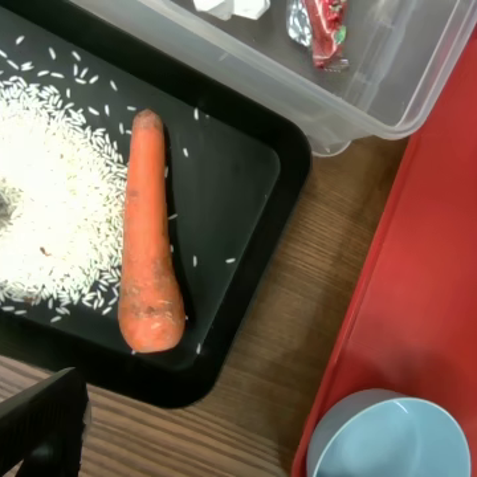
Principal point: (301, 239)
### Could you estimate how far the carrot is from the gripper's fingertips in each direction? Please give signed x, y, z in cm, where the axes are x right, y down, z forward.
(-8.5, 1.1, 15.0)

